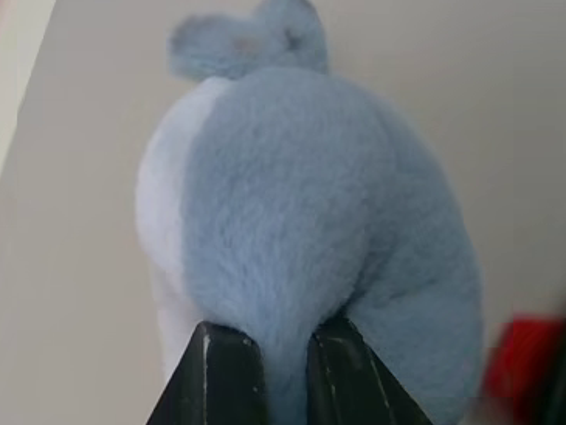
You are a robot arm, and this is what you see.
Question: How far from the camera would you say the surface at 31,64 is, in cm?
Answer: 39.2 centimeters

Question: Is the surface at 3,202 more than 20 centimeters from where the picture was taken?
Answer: yes

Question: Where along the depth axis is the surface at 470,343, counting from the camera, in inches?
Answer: 4.0 inches

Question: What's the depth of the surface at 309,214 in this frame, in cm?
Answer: 8.5 centimeters

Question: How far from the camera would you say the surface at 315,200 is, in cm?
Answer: 8.6 centimeters

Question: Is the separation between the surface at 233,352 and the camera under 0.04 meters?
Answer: no

